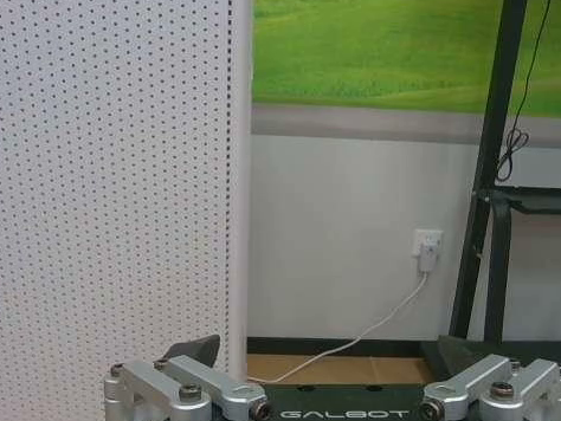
depth of the spot at pixel (446, 13)
Use meters.
1.2 meters
Of the spot at pixel (548, 283) and the spot at pixel (23, 355), which one is farther from the camera?
The spot at pixel (548, 283)
how far away is the spot at pixel (366, 303) from the spot at pixel (68, 112)
Use meters.
1.0 meters
